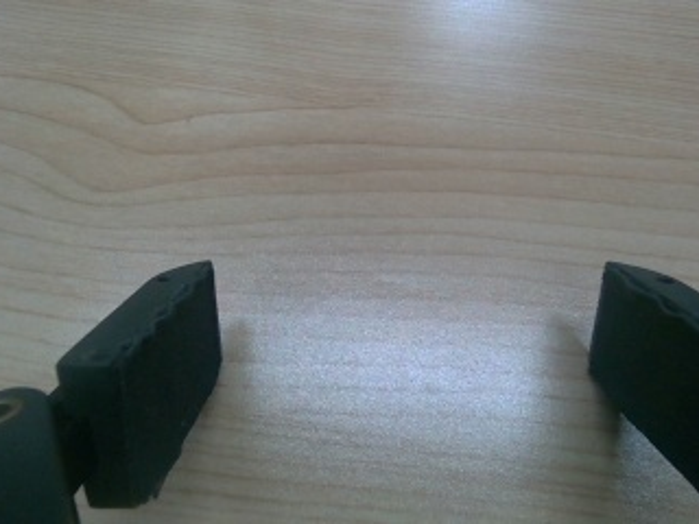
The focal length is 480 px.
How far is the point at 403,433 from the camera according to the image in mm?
96

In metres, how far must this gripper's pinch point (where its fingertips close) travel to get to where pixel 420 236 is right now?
0.017

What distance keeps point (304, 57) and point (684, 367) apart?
0.131 metres

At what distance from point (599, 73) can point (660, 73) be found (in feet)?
0.063

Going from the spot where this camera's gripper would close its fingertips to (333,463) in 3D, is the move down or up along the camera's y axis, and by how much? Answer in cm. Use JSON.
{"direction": "down", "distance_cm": 3.1}

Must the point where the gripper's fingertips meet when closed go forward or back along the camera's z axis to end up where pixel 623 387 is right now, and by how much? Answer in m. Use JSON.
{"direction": "back", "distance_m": 0.031}

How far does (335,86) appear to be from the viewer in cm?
14.3

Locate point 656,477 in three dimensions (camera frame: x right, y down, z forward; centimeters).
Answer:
(6.0, 4.2, 9.0)

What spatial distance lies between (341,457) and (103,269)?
0.072 metres

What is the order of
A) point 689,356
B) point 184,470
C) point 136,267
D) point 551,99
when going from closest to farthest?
point 689,356
point 184,470
point 136,267
point 551,99

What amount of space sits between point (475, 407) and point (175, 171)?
0.097 metres

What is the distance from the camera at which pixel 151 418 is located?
2.67 inches

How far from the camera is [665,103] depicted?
13.7 centimetres

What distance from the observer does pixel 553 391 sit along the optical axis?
9.9 cm

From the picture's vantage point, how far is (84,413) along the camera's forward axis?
0.062 m

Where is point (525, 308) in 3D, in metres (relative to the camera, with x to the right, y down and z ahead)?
(0.040, 0.011, 0.108)

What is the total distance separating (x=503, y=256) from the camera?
11.4cm

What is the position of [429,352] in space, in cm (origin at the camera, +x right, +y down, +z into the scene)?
(1.8, 2.0, 10.4)

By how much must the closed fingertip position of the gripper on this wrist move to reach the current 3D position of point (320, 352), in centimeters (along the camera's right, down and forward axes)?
(-1.9, 1.1, -0.8)

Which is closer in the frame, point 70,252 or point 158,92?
point 70,252

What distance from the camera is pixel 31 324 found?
0.359 feet

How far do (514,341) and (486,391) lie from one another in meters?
0.013

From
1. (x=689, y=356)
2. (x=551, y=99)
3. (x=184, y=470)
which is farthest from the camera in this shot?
(x=551, y=99)

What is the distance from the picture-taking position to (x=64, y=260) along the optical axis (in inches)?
4.60

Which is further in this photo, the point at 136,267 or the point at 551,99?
the point at 551,99

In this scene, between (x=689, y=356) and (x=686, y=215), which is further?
(x=686, y=215)

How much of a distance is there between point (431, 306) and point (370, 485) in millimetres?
40
